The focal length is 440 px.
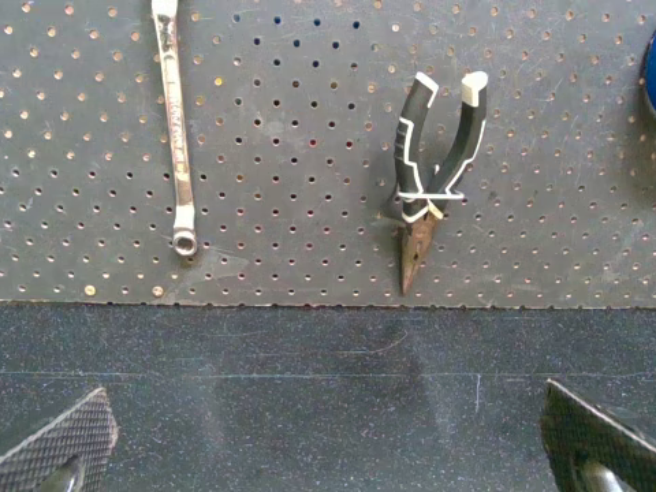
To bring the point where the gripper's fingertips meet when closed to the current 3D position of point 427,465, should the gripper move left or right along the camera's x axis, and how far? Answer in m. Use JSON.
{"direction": "right", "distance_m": 0.058}

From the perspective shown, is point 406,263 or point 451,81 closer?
point 451,81

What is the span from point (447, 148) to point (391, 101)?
0.177 feet

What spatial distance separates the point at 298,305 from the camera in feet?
1.178

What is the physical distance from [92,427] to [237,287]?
0.258 metres

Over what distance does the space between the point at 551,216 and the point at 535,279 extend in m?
0.054

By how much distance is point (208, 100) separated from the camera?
0.297 meters

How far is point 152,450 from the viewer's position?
9.57 inches

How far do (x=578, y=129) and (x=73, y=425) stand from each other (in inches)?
14.02

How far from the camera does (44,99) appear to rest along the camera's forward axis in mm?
287

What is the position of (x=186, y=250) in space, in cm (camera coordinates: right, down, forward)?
(-10.5, 0.4, 32.7)

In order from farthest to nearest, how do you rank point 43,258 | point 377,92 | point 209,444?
point 43,258, point 377,92, point 209,444

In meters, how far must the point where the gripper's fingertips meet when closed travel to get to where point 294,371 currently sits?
0.211

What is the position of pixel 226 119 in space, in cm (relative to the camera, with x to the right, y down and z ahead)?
(-7.0, -8.7, 30.2)

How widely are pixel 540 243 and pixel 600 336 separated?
0.282 feet

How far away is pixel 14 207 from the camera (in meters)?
0.310

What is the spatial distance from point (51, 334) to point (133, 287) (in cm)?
6.4

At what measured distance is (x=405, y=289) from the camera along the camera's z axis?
0.361 metres

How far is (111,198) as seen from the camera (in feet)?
1.031

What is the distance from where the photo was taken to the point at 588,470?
7.6 centimetres

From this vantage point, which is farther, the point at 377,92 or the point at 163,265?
the point at 163,265

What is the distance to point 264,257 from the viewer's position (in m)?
0.341

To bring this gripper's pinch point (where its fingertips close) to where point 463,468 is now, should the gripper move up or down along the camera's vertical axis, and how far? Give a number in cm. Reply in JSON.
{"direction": "down", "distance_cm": 8.8}

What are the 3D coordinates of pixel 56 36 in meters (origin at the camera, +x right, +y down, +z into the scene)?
(-0.172, -0.133, 0.275)

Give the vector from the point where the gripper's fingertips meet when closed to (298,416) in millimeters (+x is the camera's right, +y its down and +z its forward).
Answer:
(-16, 68, 173)

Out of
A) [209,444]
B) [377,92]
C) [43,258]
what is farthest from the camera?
[43,258]
